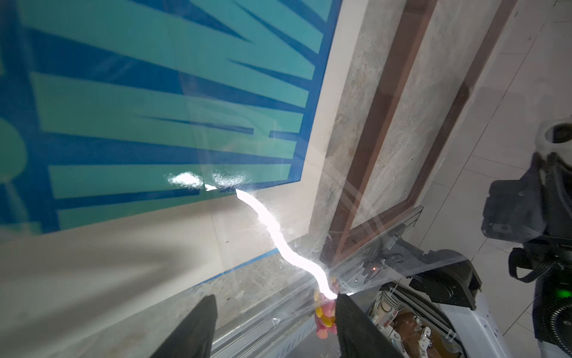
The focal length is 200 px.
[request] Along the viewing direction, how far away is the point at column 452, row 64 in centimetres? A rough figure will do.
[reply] roughly 28 centimeters
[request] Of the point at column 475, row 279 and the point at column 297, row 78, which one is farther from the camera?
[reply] the point at column 475, row 279
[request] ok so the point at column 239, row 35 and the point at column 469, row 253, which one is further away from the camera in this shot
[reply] the point at column 469, row 253
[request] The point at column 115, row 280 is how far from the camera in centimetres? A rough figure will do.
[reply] roughly 8 centimeters
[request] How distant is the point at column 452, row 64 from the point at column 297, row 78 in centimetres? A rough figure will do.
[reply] roughly 31 centimeters
